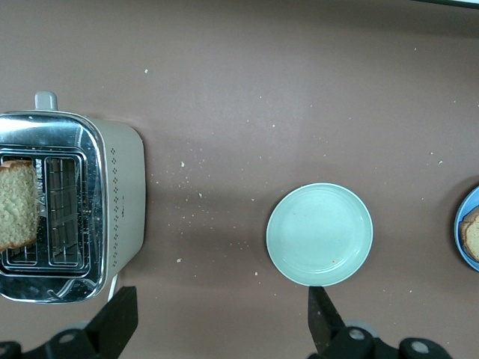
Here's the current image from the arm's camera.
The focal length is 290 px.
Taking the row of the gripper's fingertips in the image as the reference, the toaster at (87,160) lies above it.
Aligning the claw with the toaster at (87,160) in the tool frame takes 17.8 cm left and 7.3 cm up.
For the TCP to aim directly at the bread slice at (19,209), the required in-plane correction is 26.4 cm left and 1.3 cm up.
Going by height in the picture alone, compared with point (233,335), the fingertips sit higher.
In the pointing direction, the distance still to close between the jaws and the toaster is 19.2 cm.
